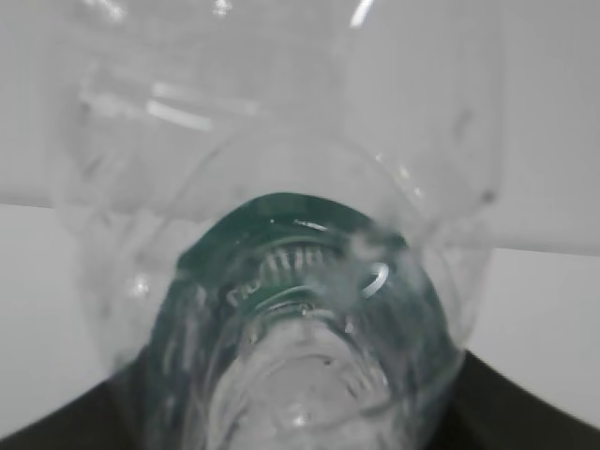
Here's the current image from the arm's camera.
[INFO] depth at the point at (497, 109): 416 mm
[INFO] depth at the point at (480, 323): 369 mm
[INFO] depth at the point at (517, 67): 395 mm
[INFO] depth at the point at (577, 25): 372 mm
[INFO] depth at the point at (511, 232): 484 mm
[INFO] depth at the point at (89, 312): 363 mm
